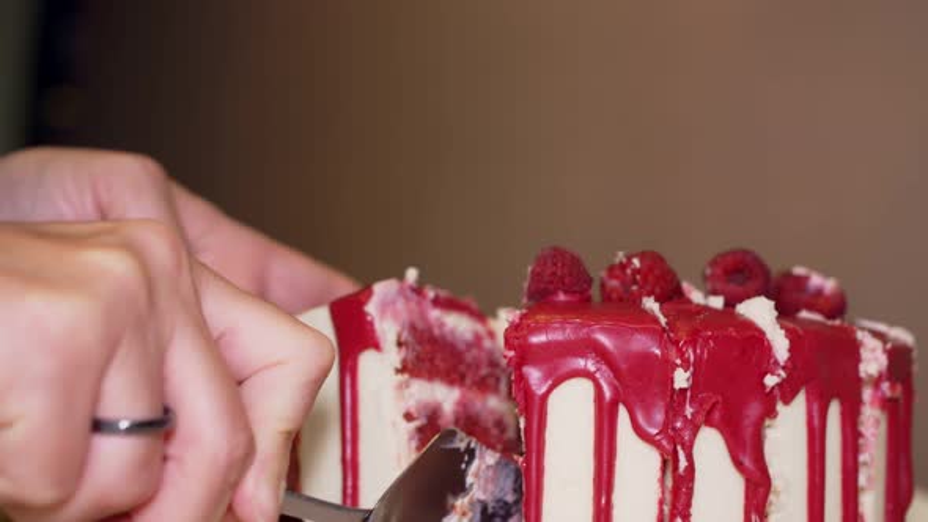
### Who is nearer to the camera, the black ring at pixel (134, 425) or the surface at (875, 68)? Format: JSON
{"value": "black ring at pixel (134, 425)"}

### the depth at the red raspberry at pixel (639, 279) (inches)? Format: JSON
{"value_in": 16.7}

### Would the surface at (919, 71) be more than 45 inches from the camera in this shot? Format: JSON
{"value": false}

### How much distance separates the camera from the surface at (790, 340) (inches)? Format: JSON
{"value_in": 15.8}

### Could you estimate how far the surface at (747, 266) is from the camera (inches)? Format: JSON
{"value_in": 17.7}

